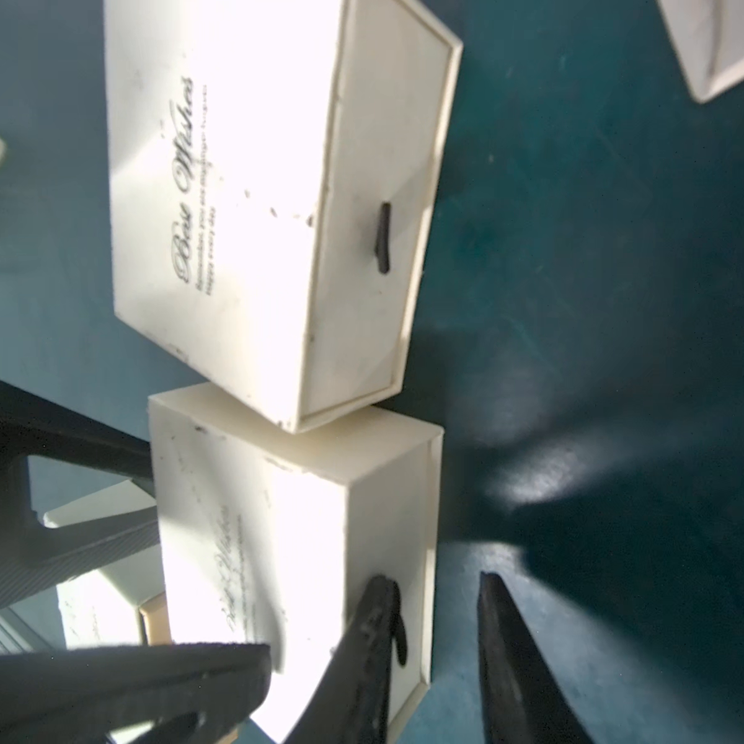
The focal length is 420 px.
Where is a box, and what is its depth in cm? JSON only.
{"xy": [288, 515], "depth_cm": 9.0}
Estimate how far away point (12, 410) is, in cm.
12.5
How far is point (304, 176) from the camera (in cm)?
7.5
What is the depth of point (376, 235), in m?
0.088
